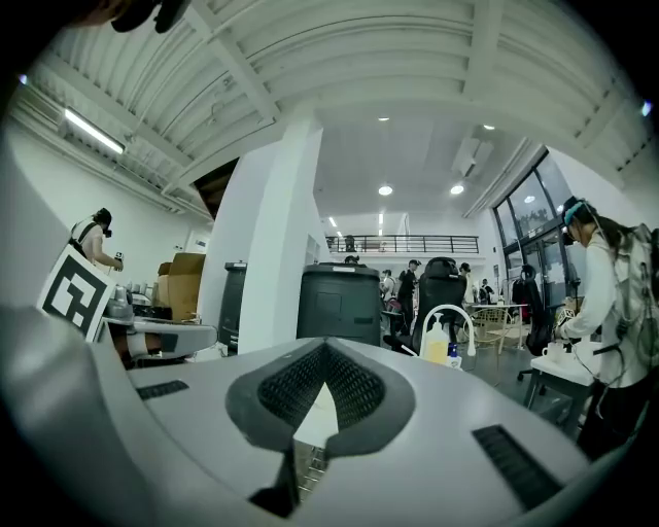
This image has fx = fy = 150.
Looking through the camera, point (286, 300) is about 0.8 metres away.
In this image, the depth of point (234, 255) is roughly 1.4 metres.
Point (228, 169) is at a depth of 2.1 metres.
